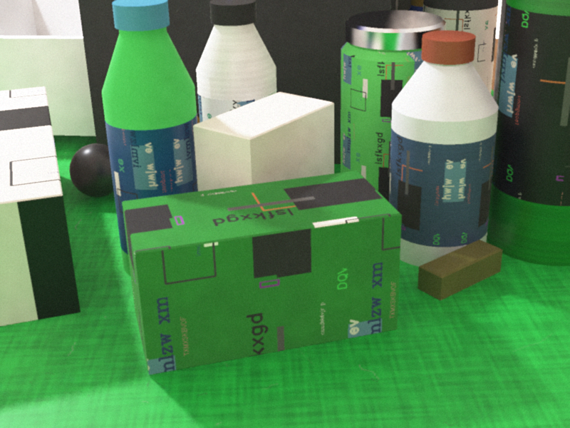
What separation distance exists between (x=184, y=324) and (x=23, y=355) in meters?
0.09

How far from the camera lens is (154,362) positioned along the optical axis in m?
0.40

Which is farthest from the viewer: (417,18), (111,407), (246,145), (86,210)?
(86,210)

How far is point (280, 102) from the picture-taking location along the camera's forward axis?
0.49 metres

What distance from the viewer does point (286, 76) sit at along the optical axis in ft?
2.06

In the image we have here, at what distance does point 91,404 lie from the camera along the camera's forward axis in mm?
378

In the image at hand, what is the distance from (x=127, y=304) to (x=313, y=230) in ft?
0.43

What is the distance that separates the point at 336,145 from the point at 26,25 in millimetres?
465

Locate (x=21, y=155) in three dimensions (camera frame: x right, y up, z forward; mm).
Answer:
(-156, 34, 476)

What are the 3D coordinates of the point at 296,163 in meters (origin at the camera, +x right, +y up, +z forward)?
(0.006, 0.029, 0.468)

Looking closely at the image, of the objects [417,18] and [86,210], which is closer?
[417,18]

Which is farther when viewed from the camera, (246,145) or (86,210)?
(86,210)

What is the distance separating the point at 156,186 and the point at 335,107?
0.720ft

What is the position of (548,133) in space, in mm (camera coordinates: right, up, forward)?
(150, 46, 457)

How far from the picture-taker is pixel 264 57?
527mm

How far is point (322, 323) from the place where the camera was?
1.355 ft

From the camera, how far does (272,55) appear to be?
2.039ft

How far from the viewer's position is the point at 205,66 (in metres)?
0.53

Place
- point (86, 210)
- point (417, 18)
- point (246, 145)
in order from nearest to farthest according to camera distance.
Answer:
point (246, 145) < point (417, 18) < point (86, 210)

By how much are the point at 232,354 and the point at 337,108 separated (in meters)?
0.28

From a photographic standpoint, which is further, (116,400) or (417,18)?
(417,18)

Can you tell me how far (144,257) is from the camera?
0.37 meters

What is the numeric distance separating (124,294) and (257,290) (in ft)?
0.36
